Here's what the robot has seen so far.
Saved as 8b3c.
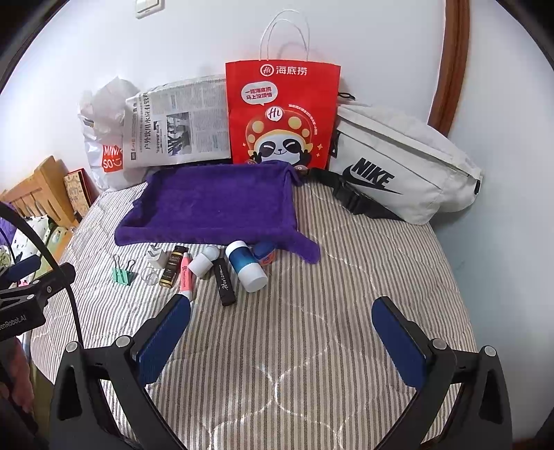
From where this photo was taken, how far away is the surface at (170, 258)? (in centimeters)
Around 32.4 cm
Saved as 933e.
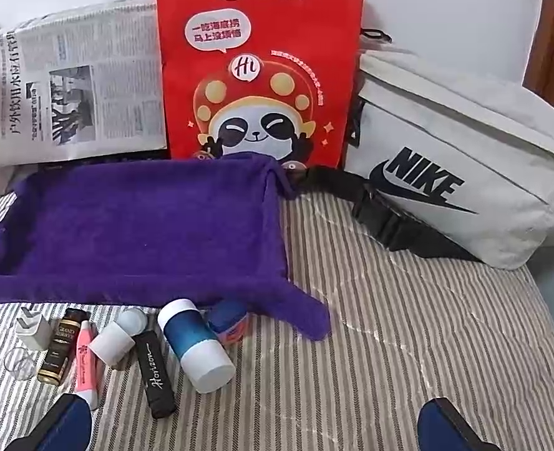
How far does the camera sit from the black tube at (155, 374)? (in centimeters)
Around 27.7 cm
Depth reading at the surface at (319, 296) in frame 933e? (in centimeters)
Around 36.5 cm
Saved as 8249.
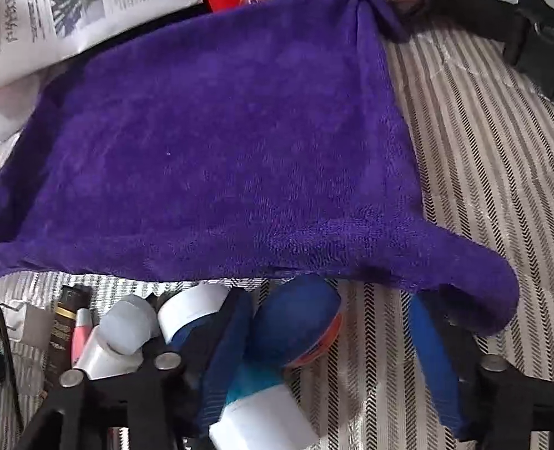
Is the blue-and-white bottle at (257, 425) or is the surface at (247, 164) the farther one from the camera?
The surface at (247, 164)
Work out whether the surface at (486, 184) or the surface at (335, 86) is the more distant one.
The surface at (335, 86)
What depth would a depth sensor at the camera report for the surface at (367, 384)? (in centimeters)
Around 12.5 cm
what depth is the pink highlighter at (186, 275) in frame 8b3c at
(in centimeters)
Around 30.1 cm
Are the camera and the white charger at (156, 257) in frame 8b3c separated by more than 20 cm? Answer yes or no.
Yes
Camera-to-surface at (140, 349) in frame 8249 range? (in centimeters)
Around 14.7 cm
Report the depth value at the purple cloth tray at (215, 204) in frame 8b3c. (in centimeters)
Around 42.1 cm
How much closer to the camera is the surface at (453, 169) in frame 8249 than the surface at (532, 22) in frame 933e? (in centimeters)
30.4 cm
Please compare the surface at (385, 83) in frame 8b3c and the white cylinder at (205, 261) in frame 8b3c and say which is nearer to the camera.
The white cylinder at (205, 261) in frame 8b3c
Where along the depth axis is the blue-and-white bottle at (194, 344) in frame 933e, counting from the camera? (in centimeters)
Around 27.5 cm
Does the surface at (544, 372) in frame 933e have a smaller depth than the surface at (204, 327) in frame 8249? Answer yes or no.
No
